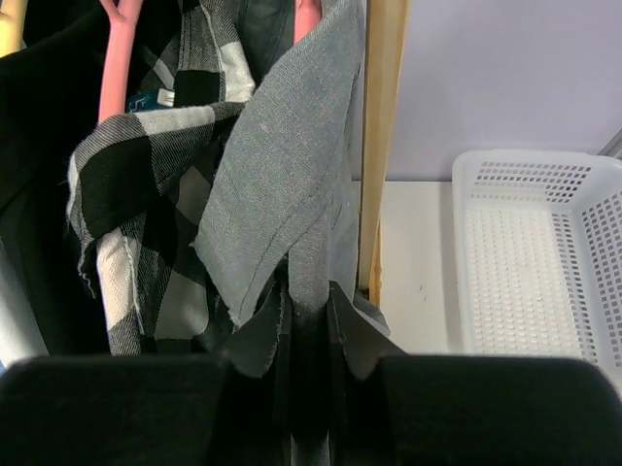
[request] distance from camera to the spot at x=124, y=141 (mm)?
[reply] approximately 151 millimetres
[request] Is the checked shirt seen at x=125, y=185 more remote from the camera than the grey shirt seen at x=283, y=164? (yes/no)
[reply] yes
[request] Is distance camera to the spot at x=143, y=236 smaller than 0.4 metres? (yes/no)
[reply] yes
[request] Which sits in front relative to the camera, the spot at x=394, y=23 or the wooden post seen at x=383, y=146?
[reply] the spot at x=394, y=23
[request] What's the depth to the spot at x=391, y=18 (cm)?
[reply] approximately 15.3 centimetres
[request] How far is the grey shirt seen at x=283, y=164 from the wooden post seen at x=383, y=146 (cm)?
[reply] approximately 12.1 centimetres
